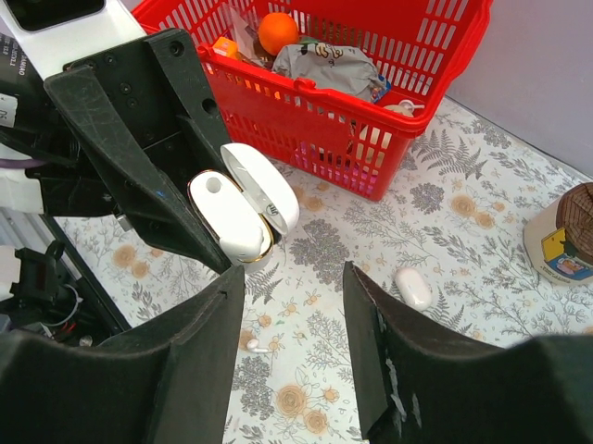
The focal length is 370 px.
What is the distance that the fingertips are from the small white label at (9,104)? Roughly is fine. 214 millimeters from the fingertips.
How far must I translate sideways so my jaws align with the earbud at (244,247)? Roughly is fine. I'd say 22 millimeters to the left.
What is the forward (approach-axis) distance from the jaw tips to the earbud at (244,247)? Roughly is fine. Approx. 17 millimeters.
